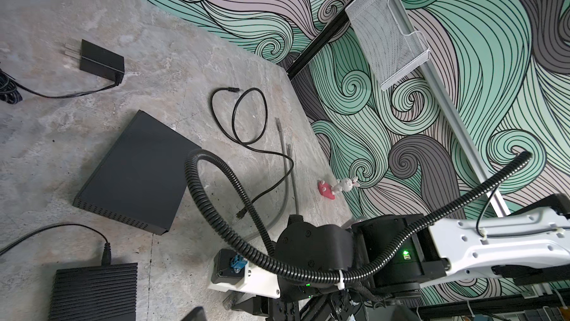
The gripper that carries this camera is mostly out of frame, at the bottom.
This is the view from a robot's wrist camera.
**Question:** What side-to-side motion aligns the claw with the black power lead near <106, 257> (inches)? A rough figure will do.
**Answer:** left: 9 inches

**Question:** How far does the arm still need to advance before the fingertips are even with the black power lead near <106, 257> (inches)? A rough figure will do.
**Answer:** about 5 inches

**Question:** Should the TCP slide left or right to align with the plug near <102, 62>?
**Answer:** left

**Question:** Advance the TCP 22 inches along its approach direction: would it remain short of the plug near <102, 62>? Answer yes or no.
**Answer:** no

**Question:** As viewed from the wrist camera, by how much is the plug near <102, 62> above or below the gripper's line (inches)? A rough figure will do.
**Answer:** up: 4 inches

